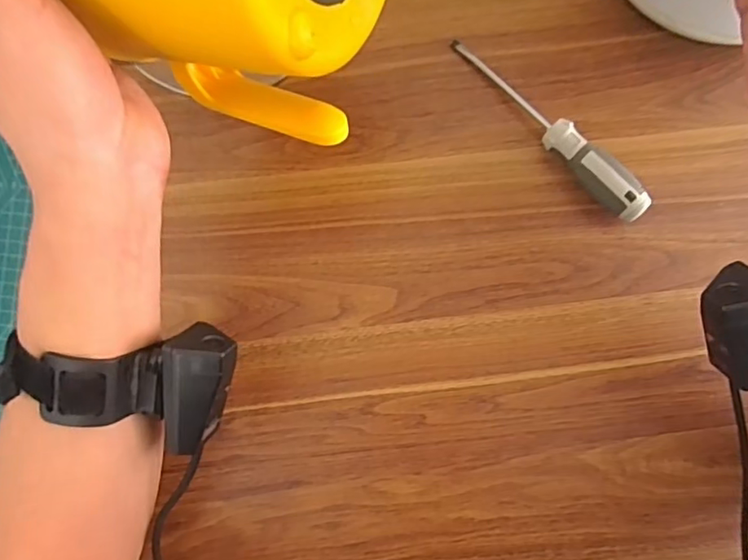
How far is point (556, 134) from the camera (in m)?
0.37
